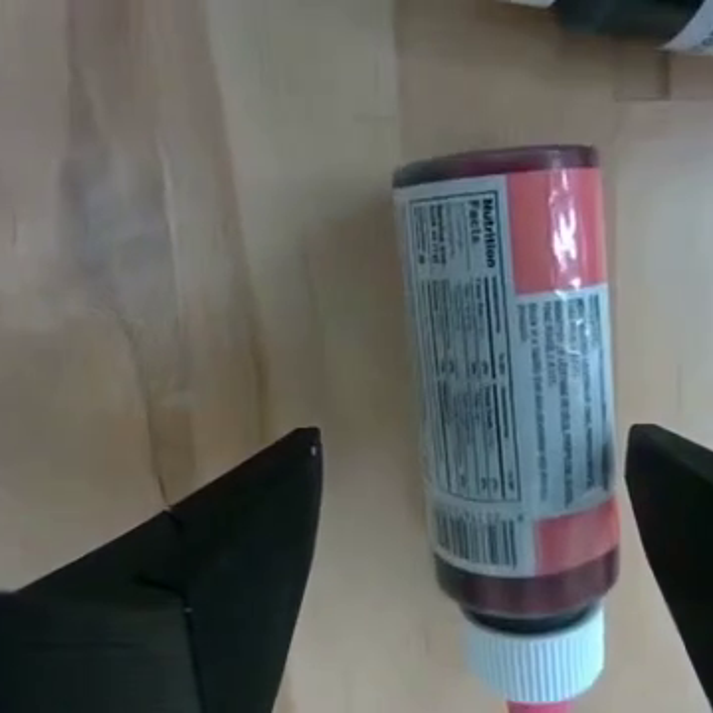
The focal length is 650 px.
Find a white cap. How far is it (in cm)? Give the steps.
Location: (539, 666)
Edges: (469, 665), (603, 651)
Size in pixels = √((603 - 469)² + (665 - 651)²) = 135 px
Physical size ≈ 2.4 cm
Depth = focal length × physical size / size in pixels = 650 × 2.4 / 135 = 11.6 cm
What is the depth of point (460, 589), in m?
0.11
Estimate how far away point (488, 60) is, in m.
0.13
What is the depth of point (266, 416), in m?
0.13
